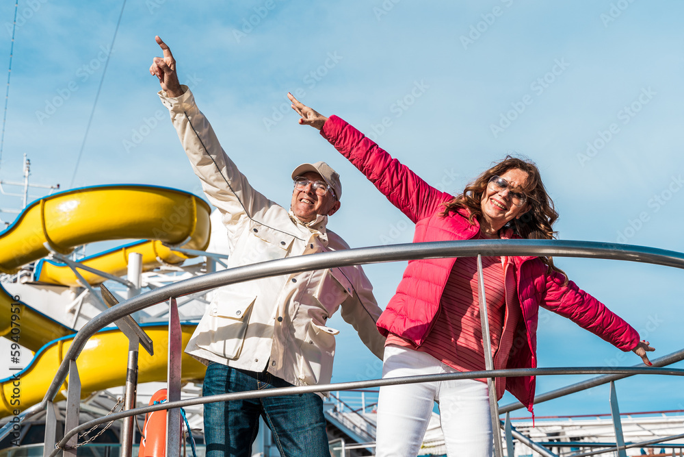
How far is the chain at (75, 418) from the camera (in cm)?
235.5
